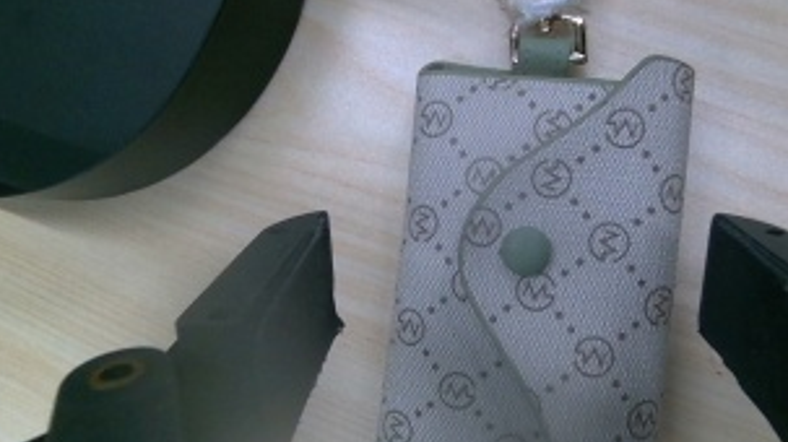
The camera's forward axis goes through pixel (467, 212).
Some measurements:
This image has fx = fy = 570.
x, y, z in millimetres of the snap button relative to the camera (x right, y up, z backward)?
11, -7, -118
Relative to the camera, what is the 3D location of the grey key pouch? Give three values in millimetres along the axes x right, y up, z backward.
15, -17, -120
